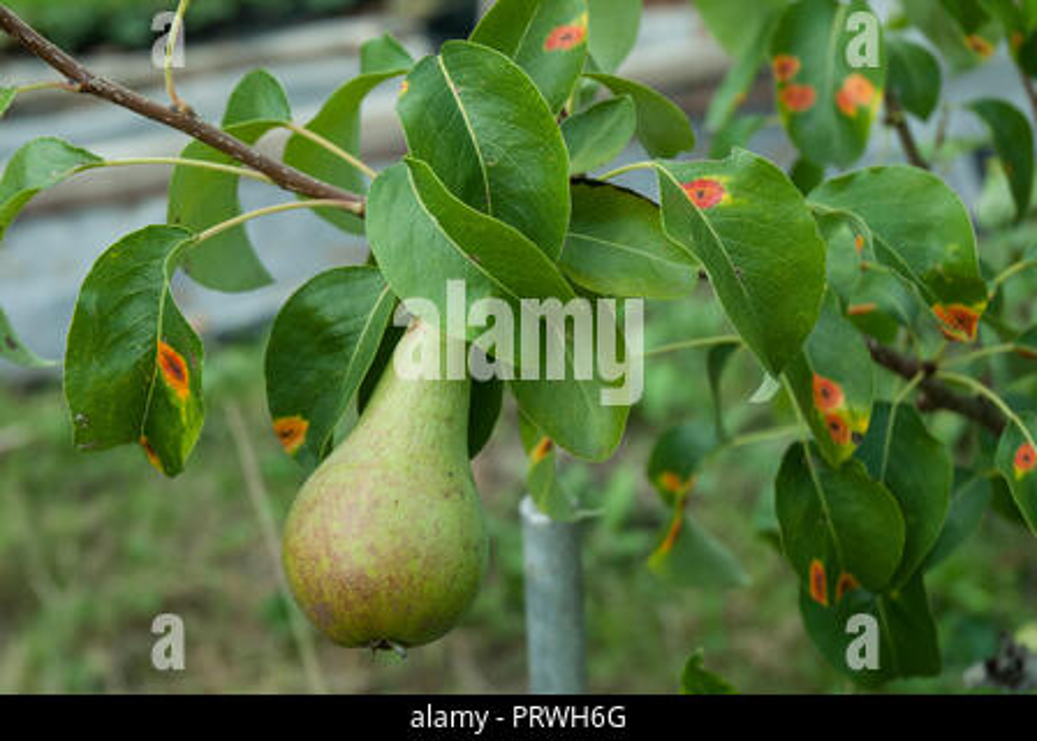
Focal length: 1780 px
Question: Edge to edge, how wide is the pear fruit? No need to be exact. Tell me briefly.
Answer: About 6cm, judging by the image.

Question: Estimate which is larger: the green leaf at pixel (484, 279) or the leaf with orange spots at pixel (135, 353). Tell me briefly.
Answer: The green leaf is the larger one.

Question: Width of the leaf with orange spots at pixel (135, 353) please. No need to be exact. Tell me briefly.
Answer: Roughly 4cm.

